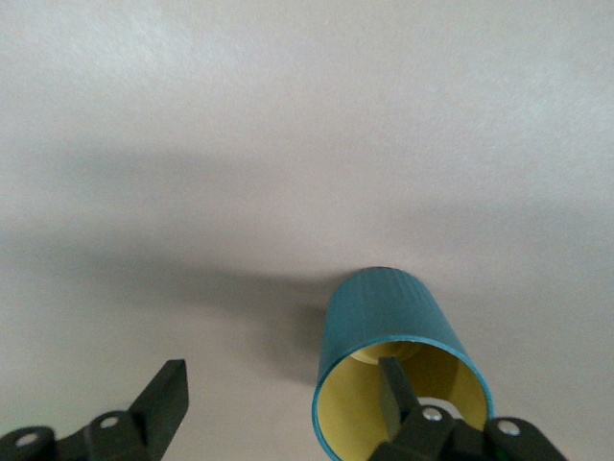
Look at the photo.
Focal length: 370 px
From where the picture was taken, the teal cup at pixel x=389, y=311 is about 18 centimeters away.
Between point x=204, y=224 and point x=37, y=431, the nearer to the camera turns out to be point x=37, y=431.
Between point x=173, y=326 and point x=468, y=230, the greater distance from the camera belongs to point x=173, y=326.
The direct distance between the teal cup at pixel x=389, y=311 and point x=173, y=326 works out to 17 centimeters.
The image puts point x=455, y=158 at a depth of 23 centimeters.
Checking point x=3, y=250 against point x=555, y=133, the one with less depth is point x=555, y=133.
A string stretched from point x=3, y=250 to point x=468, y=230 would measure 33 centimeters.
